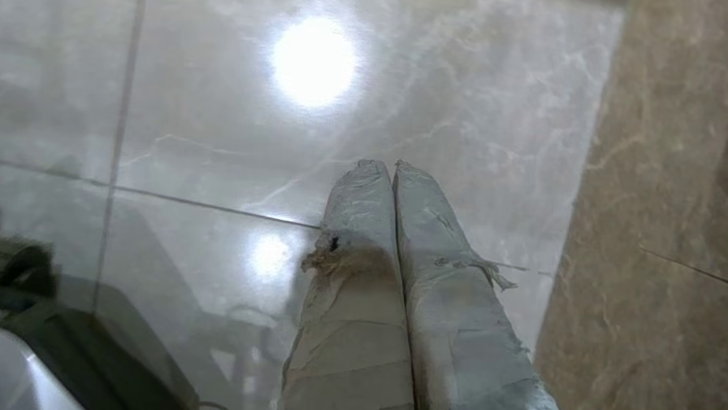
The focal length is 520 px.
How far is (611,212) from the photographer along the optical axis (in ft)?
1.938

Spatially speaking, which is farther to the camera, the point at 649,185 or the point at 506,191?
the point at 506,191

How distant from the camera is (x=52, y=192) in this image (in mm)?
607

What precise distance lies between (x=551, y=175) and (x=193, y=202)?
1.445ft

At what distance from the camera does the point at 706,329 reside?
432mm

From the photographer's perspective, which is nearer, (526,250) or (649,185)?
(649,185)

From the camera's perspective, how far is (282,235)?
2.099 ft

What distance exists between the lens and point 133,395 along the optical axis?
0.510 meters

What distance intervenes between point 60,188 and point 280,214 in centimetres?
26.2

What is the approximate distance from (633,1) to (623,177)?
0.221 metres

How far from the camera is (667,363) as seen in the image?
1.541ft

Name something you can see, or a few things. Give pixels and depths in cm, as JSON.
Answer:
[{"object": "pale floor tile", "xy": [27, 38], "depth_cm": 58.1}]

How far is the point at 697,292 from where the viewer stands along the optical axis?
45.0 cm

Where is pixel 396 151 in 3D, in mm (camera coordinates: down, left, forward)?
(-65, -38, 641)

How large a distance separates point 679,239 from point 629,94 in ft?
0.647

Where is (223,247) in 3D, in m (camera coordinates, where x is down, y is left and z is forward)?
(0.052, 0.173, 0.635)

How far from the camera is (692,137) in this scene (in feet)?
1.613
